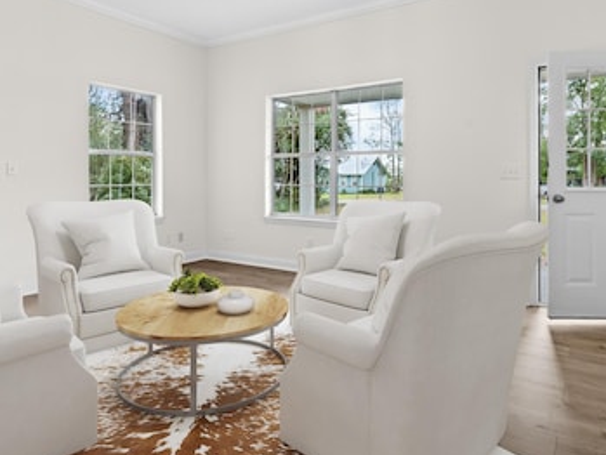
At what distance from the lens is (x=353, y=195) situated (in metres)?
5.57

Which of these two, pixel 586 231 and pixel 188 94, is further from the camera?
pixel 188 94

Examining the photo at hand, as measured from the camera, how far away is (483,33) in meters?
4.32

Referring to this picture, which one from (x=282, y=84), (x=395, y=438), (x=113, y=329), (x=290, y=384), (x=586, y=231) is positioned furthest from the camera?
(x=282, y=84)

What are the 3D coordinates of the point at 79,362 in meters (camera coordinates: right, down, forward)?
(-0.92, 0.55, 2.05)

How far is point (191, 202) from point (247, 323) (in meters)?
4.35

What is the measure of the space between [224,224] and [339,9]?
311 cm

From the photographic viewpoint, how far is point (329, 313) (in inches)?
129

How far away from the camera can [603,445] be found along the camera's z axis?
2058 mm

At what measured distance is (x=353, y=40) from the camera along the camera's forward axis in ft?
17.1

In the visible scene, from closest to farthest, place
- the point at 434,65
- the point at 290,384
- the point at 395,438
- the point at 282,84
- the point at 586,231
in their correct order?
the point at 395,438
the point at 290,384
the point at 586,231
the point at 434,65
the point at 282,84

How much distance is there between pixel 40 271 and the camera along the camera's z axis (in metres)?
3.14

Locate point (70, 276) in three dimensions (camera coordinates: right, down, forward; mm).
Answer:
(-1404, 290, 2968)

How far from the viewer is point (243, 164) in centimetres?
629

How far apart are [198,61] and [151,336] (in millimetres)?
5080

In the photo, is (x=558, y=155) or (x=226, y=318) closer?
(x=226, y=318)

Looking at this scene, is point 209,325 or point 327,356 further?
point 209,325

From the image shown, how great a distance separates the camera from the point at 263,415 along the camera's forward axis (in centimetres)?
234

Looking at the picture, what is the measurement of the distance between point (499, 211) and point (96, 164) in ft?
14.2

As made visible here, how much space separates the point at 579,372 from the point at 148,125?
17.1 ft

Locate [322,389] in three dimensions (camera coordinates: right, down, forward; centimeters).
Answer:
(8, 61, 185)

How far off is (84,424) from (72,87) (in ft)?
13.2

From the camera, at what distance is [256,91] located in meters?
6.09
